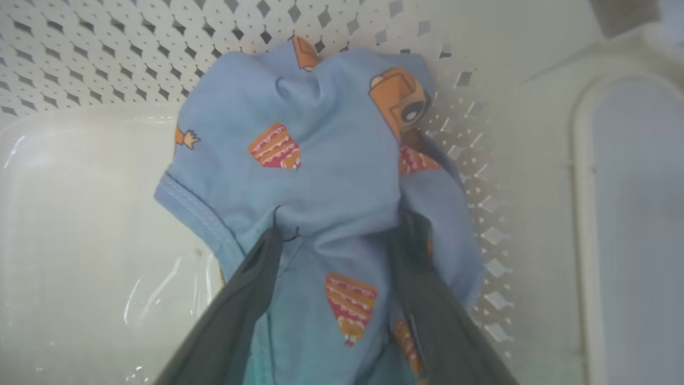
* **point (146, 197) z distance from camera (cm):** 16.0
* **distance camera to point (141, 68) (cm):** 12.0
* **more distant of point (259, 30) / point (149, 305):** point (149, 305)
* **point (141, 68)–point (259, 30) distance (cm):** 6.4
